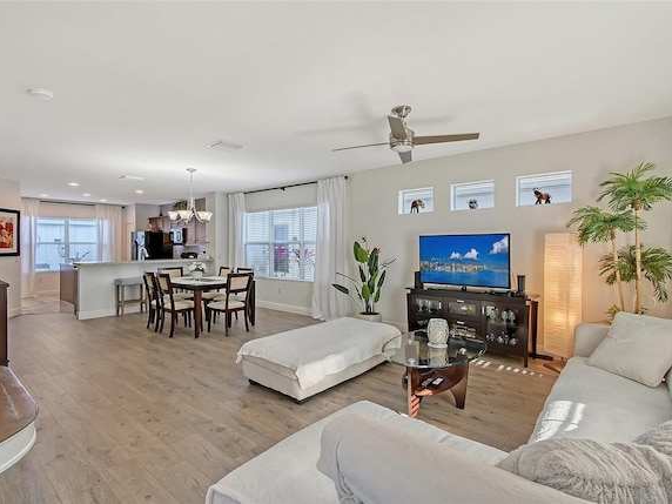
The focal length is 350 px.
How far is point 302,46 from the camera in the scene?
7.21 feet

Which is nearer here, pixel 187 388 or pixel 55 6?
pixel 55 6

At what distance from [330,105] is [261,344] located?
226 centimetres

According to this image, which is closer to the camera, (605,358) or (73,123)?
(605,358)

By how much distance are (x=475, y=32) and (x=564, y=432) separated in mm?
2221

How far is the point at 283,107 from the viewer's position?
3162 millimetres

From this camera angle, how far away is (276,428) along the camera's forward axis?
8.56 ft

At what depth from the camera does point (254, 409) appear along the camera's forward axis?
114 inches

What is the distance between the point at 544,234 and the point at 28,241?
1135cm

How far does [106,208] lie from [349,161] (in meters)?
8.62

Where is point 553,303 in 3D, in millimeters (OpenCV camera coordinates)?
(2366, 561, 3858)

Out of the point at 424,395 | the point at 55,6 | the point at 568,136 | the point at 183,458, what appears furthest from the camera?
the point at 568,136

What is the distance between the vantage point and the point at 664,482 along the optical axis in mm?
749

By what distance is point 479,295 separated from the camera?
4.21 metres

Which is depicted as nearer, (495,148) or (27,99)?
(27,99)

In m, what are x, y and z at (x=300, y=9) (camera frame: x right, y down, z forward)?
(-0.19, -1.27, 1.86)

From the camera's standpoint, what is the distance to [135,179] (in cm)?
646

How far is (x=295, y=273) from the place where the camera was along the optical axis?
23.8 feet

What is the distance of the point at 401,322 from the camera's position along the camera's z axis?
18.2ft

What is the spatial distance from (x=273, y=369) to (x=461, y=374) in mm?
1591

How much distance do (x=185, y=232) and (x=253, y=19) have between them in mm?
8448

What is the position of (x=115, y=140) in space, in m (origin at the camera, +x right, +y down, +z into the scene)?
(-2.55, -1.29, 4.09)

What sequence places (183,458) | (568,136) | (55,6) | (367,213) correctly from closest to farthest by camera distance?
1. (55,6)
2. (183,458)
3. (568,136)
4. (367,213)
